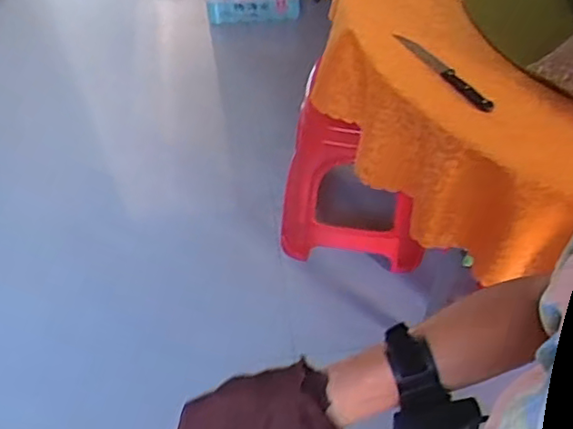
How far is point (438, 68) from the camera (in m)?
1.066
